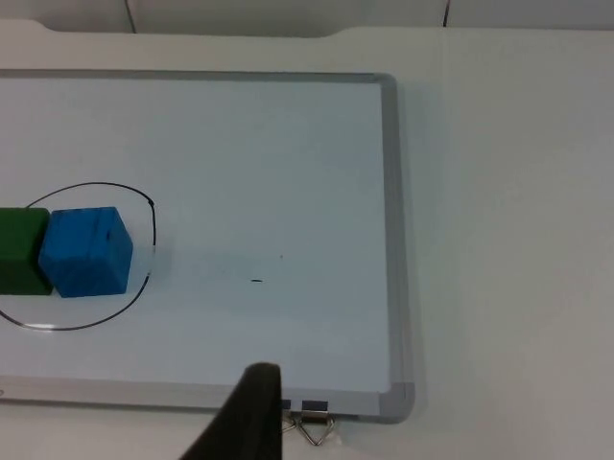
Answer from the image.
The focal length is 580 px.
| the blue cube at (86, 251) width across | 7.4 cm. |
| the whiteboard at (259, 168) distance from viewpoint | 55.9 cm. |
| the blue cube at (86, 251) depth | 43.2 cm. |
| the green cube at (22, 224) depth | 45.1 cm. |
